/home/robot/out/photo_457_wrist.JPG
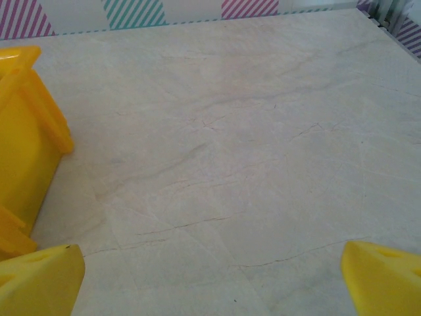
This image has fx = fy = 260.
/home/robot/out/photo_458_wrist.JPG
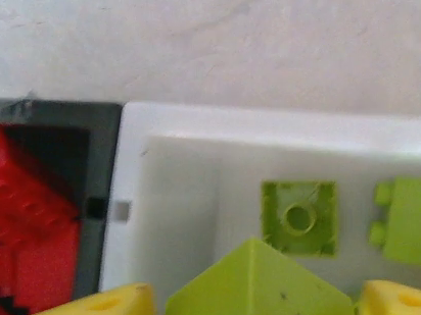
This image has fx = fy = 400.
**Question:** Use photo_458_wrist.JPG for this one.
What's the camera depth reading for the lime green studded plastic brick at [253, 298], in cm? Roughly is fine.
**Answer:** 7 centimetres

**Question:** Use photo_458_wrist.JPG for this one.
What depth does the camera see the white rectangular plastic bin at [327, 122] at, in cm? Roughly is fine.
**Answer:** 11 centimetres

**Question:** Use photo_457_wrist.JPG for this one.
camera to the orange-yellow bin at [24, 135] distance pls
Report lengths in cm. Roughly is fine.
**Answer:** 17 centimetres

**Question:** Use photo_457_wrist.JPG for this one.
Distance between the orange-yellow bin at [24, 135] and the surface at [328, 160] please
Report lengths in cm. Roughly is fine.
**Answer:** 22 centimetres

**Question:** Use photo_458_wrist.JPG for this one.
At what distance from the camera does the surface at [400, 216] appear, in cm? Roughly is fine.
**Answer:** 14 centimetres

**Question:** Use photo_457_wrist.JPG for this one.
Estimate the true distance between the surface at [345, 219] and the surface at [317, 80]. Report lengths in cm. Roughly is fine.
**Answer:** 16 centimetres

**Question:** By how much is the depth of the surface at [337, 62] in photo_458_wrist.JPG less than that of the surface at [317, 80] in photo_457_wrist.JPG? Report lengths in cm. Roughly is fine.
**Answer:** 8 centimetres

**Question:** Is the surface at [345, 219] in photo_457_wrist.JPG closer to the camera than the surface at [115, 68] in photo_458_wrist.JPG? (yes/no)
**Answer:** Yes

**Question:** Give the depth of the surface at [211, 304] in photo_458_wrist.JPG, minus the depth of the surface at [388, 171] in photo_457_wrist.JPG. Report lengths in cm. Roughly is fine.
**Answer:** -11 centimetres

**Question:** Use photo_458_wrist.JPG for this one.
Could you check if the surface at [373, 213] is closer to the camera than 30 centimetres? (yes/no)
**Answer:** Yes

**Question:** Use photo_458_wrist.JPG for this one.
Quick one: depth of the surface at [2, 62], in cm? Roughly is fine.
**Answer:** 25 centimetres

